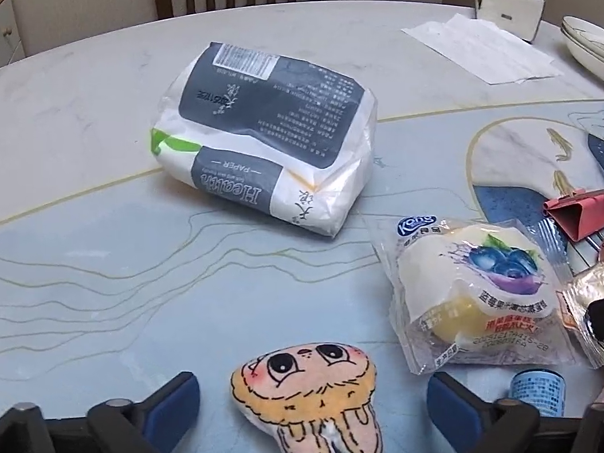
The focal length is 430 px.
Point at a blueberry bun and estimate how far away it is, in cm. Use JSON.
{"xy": [482, 296], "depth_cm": 15.1}
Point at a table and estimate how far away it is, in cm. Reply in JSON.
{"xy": [32, 135], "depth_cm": 27.6}
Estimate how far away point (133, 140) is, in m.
0.271
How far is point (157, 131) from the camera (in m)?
0.211
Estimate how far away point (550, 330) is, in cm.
15.8
